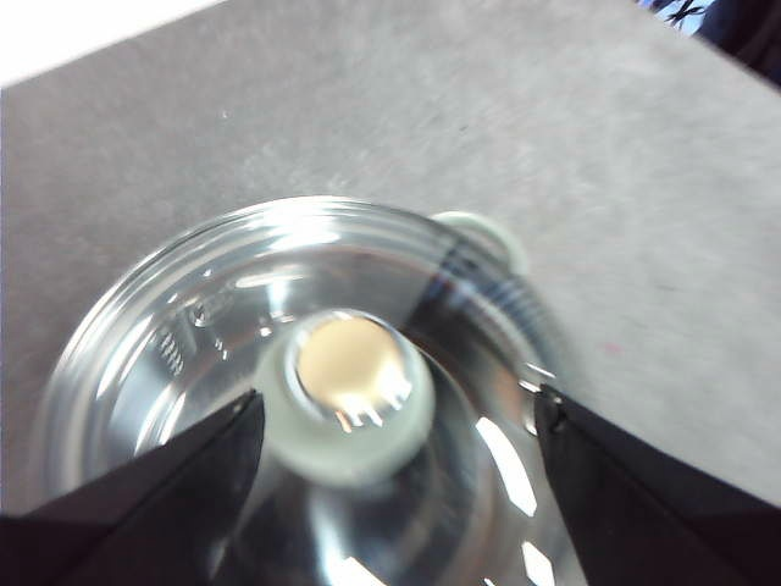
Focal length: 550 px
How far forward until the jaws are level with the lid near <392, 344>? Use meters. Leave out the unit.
0.074
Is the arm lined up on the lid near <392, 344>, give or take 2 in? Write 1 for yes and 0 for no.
1
